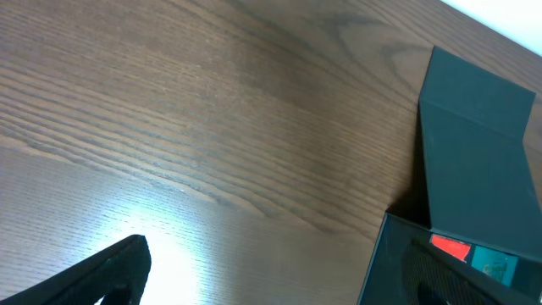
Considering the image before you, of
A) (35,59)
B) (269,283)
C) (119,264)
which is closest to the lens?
(119,264)

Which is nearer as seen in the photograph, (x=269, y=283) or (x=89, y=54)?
(x=89, y=54)

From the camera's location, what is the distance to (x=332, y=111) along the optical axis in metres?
0.353

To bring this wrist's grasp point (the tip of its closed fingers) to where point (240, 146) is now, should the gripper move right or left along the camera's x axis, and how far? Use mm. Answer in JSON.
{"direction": "left", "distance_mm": 38}

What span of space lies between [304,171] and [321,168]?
0.023 m

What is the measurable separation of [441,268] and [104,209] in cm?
32.5

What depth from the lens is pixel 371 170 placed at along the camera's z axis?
37.1cm

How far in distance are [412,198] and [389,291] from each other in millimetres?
130

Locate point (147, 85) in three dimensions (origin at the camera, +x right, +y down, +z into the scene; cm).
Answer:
(-13.8, -7.5, 30.2)

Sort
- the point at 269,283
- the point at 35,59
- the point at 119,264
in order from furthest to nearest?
the point at 269,283
the point at 35,59
the point at 119,264

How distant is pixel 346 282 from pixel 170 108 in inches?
12.57

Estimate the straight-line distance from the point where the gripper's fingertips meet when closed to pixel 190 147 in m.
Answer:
0.244

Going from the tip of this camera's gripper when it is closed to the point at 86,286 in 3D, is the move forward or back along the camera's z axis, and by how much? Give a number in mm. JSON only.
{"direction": "back", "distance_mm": 29}

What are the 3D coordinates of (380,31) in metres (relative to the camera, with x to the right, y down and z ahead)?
(0.142, -0.161, 0.362)

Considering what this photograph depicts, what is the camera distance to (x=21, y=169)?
11.02 inches

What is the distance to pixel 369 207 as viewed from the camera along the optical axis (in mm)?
374

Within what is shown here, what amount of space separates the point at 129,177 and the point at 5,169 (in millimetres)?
117

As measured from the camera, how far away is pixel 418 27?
14.75 inches

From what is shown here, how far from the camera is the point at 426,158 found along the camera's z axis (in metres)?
0.340

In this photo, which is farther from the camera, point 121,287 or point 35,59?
point 35,59

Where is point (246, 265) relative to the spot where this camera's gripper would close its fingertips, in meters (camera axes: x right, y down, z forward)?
(-0.033, 0.105, 0.245)

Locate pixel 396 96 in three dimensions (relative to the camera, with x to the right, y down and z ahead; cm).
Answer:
(16.8, -7.8, 37.3)

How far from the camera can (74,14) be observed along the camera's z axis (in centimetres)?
28.2

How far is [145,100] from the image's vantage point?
0.302 meters

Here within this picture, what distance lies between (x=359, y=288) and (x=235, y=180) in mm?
231

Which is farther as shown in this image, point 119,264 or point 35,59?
point 35,59

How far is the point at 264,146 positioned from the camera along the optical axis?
0.336 m
